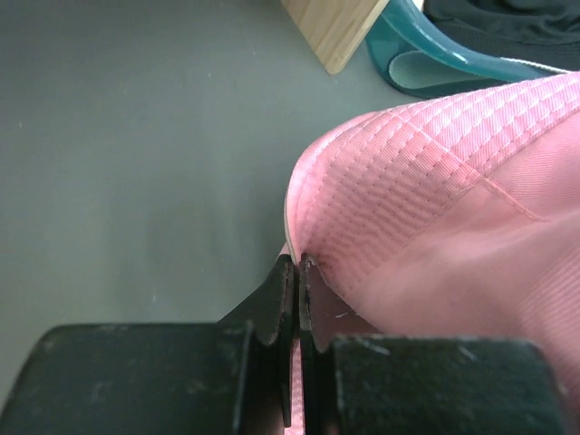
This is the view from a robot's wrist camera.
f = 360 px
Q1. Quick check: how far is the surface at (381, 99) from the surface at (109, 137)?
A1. about 23.4 centimeters

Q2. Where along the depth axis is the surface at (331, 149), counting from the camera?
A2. about 15.5 centimeters

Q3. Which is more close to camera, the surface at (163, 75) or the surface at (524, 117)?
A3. the surface at (524, 117)

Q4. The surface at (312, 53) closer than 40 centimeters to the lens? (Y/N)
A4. Y

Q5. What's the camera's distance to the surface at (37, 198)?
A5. about 22.6 centimeters

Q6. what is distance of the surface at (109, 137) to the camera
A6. about 24.8 centimeters

